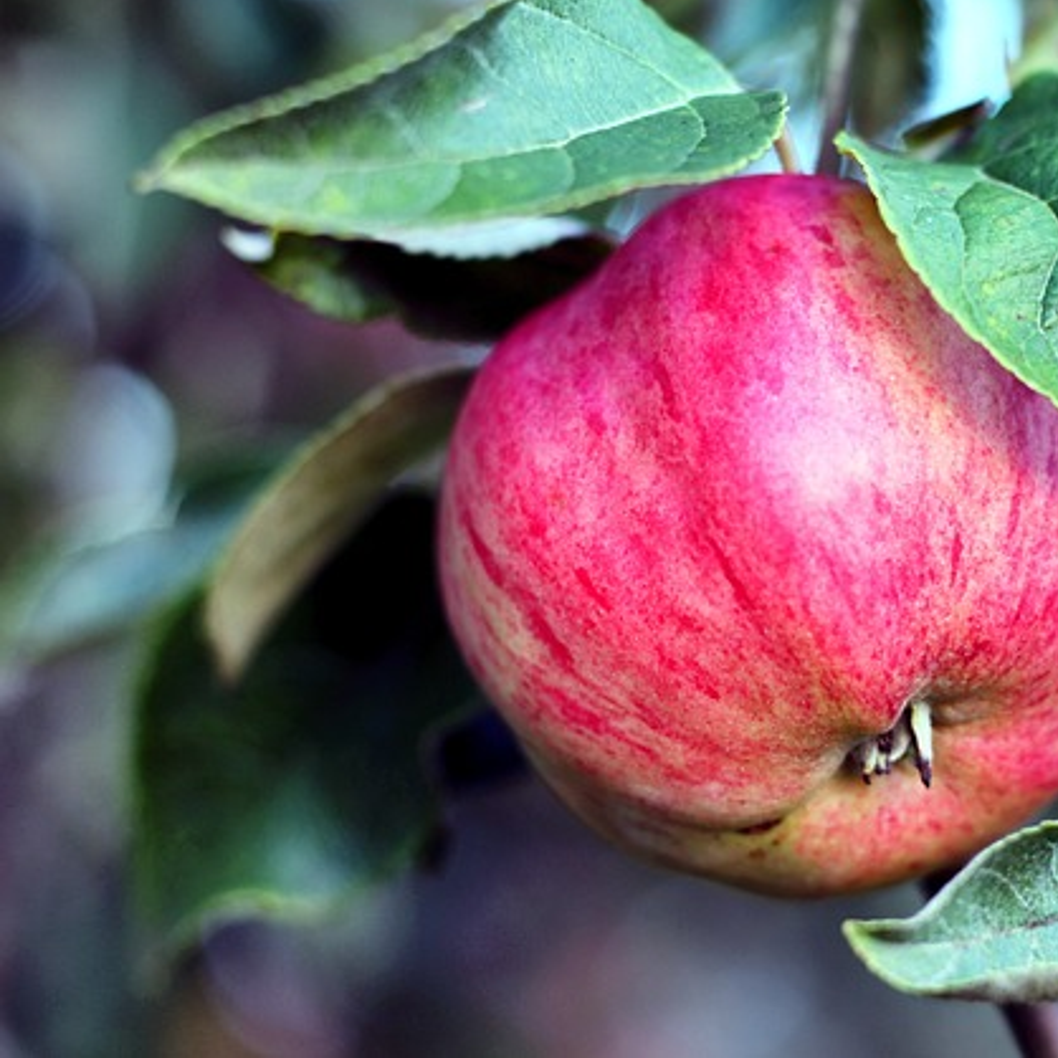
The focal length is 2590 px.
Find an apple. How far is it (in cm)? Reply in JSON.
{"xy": [783, 550], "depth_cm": 24.7}
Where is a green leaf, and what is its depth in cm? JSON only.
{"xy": [294, 740], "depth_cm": 33.7}
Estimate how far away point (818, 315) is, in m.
0.252
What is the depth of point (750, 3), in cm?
37.9
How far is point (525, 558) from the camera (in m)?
0.256
